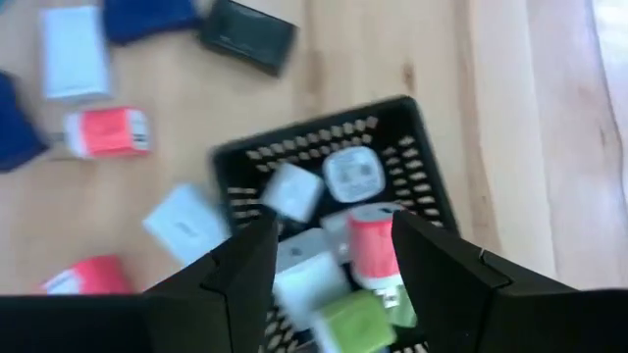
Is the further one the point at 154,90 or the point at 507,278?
the point at 154,90

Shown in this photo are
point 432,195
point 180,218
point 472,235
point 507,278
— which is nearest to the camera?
point 507,278

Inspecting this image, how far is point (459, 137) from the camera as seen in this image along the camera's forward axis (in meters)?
0.222

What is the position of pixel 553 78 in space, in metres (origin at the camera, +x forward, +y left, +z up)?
(0.228, -0.174, 0.071)

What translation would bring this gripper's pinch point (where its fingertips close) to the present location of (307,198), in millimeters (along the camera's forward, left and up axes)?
(74, 14, 6)

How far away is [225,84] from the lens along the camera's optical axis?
0.223 metres

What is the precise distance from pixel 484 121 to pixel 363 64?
3.71 inches

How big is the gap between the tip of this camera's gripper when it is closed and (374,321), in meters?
0.070

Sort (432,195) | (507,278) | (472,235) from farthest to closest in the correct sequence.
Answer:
1. (472,235)
2. (432,195)
3. (507,278)

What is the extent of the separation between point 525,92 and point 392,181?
0.121 meters

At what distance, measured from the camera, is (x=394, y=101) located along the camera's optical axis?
0.550 ft

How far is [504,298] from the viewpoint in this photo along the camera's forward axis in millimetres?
54

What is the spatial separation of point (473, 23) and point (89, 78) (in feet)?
0.885

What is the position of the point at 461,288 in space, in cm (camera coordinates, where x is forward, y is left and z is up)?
(6.6, -3.1, -2.3)

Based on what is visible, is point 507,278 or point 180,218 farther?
point 180,218

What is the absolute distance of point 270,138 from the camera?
167 mm

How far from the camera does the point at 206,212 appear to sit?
7.49 inches

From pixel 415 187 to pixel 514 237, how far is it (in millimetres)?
91

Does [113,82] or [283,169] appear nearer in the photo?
[283,169]

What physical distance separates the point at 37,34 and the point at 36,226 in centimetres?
13.6

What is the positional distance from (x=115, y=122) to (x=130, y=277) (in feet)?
0.329

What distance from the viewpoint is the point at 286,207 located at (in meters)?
0.181

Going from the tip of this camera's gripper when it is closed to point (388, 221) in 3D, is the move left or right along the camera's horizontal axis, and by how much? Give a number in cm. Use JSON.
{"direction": "right", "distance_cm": 2.5}

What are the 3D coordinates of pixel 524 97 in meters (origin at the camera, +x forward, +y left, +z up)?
(0.226, -0.151, 0.057)

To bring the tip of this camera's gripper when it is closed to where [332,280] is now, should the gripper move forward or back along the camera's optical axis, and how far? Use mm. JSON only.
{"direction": "forward", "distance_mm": 57}

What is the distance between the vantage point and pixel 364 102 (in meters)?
0.224

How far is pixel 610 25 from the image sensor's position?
23.4 centimetres
